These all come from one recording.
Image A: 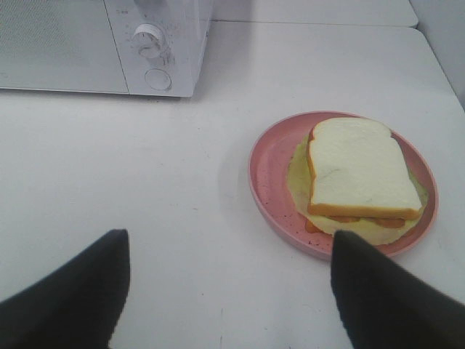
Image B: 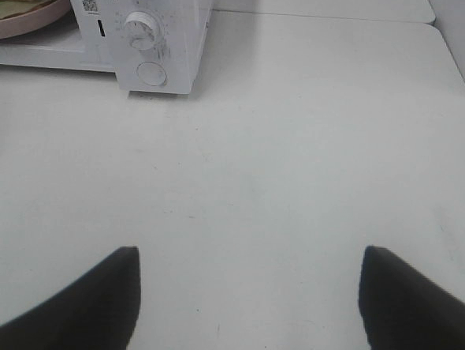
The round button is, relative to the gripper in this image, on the left.
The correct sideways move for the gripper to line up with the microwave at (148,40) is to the left.
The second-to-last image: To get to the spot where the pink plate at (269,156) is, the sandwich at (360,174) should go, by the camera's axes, 8.9 cm to the left, 2.0 cm up and 7.2 cm forward.
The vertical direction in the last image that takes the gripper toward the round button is up.
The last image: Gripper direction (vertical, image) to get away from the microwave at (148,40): down.
